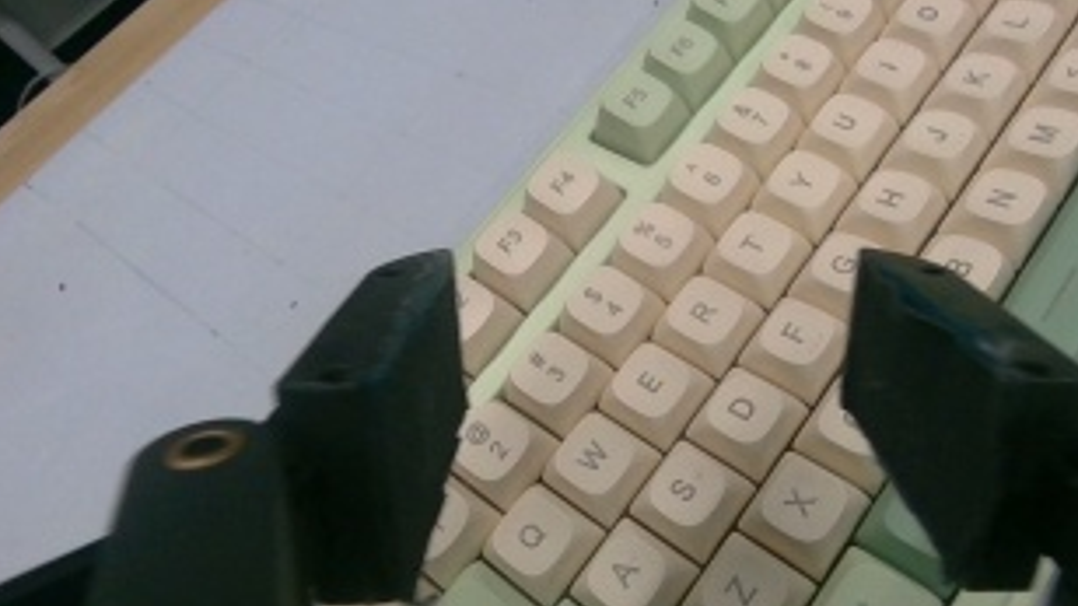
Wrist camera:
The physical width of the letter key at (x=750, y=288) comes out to 0.017m.
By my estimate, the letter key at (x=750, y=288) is 0.160m from the camera.
